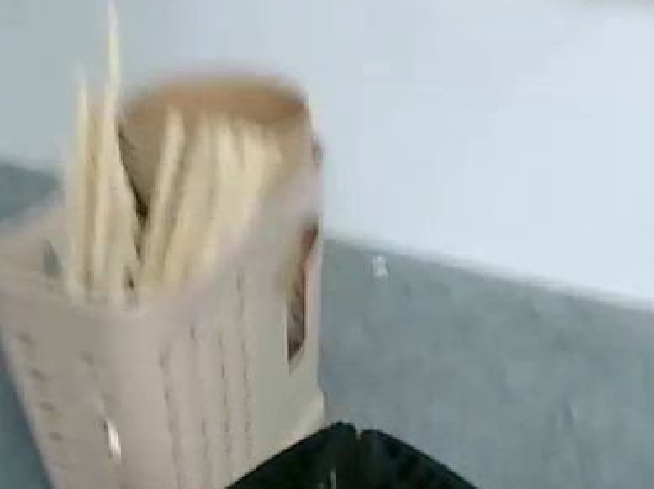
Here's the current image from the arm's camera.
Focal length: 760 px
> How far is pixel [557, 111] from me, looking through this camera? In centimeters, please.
Looks like 46.8cm.
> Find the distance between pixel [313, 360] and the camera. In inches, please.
About 15.2in.
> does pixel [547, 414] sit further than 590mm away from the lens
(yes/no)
No
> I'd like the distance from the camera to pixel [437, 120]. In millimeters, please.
About 501mm.
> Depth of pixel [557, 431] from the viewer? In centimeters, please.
Estimated at 39.8cm.
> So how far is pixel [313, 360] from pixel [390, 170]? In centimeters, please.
That's roughly 19.0cm.
